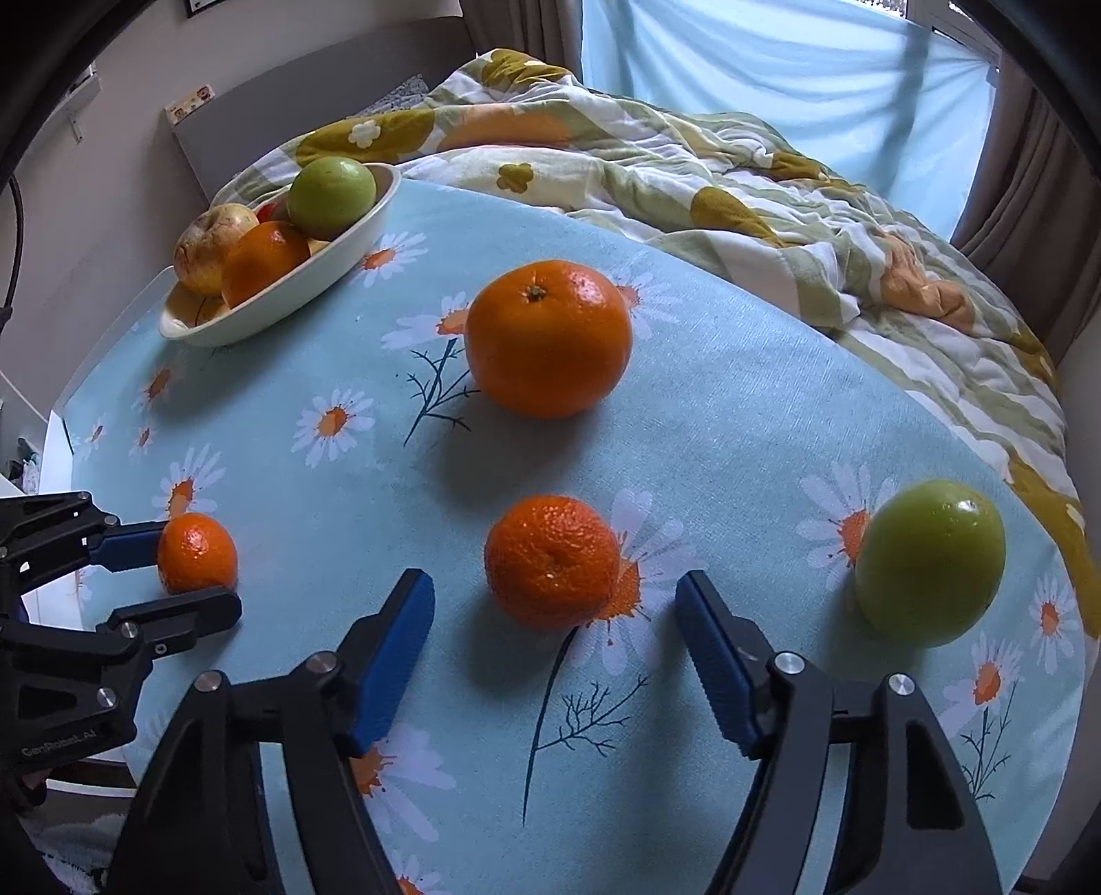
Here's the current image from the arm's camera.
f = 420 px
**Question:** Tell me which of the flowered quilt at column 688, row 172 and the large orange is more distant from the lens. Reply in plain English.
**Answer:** Of the flowered quilt and the large orange, the more remote from the camera is the flowered quilt.

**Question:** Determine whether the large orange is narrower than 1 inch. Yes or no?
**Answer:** No

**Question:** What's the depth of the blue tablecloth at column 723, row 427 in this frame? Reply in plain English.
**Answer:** The blue tablecloth appears at a camera distance of 5.8 inches.

